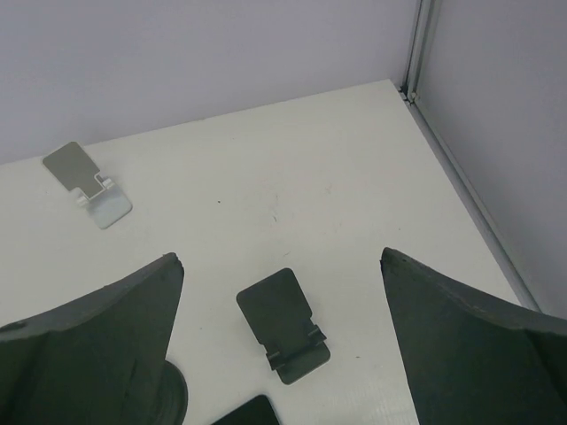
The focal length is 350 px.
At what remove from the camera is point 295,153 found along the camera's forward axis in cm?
62.8

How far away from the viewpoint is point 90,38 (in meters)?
0.570

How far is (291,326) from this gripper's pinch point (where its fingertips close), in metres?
0.260

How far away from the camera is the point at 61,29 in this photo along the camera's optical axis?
1.814ft

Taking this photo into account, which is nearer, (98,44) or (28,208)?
(98,44)

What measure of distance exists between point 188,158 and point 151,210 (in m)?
0.126

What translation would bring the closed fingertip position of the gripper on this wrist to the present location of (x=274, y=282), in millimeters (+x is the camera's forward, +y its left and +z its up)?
(224, 10, -53)

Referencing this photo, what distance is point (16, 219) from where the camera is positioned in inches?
24.62

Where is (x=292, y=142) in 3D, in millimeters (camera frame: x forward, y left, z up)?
(644, -15, 140)

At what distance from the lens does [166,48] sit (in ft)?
1.984

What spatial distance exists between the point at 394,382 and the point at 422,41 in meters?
0.590

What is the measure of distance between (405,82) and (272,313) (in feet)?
1.951

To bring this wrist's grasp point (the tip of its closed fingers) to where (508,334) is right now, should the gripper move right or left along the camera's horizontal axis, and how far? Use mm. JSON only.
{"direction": "right", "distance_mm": 44}

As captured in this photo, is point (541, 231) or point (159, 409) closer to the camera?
point (159, 409)

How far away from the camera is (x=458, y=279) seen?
1.521 ft

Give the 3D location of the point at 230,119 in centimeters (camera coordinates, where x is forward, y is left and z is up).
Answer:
(70.1, 10.9, 19.8)

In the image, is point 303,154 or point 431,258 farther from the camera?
point 303,154

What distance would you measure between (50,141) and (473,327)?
0.858 meters

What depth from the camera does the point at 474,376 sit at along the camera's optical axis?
3.05 inches

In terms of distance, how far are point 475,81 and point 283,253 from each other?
39.3 centimetres

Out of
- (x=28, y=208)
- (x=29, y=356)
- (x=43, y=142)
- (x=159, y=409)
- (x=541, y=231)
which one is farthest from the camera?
(x=43, y=142)

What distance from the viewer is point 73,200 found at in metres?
0.632

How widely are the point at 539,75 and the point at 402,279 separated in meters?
0.427

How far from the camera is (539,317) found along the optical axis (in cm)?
7.7

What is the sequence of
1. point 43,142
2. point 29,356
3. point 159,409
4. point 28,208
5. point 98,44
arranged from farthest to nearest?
point 43,142 > point 28,208 > point 98,44 > point 159,409 > point 29,356

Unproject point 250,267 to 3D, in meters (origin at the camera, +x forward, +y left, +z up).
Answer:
(0.511, 0.051, -0.075)

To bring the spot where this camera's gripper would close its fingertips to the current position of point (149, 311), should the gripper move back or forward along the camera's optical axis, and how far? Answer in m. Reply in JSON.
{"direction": "back", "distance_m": 0.037}
